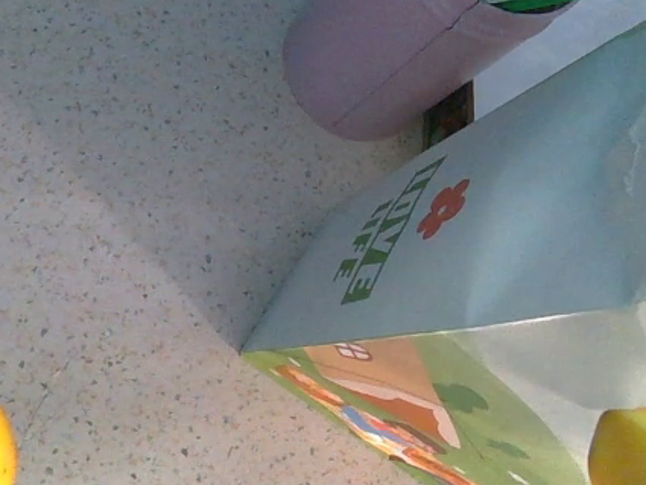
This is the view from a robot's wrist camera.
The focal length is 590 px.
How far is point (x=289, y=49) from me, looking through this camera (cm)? 37.5 cm
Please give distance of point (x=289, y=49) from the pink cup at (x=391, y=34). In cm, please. 10.4 cm
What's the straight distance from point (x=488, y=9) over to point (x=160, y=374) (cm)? 24.1 cm
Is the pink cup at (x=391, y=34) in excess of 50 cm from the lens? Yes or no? no
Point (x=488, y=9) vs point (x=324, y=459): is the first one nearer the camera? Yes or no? yes
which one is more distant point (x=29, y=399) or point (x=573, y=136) point (x=29, y=399)
